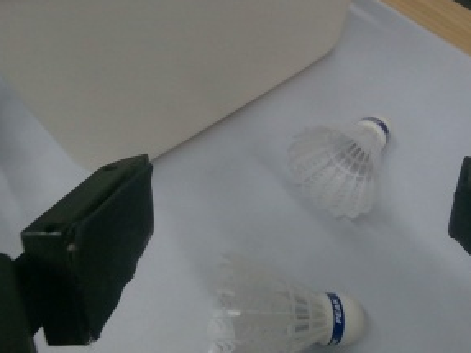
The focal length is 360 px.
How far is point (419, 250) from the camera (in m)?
0.227
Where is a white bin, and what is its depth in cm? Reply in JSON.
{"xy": [137, 45], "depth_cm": 17.0}
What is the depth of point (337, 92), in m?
0.300
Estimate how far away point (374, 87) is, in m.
0.304
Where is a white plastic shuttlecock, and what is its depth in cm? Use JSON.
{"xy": [276, 317], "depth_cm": 16.2}
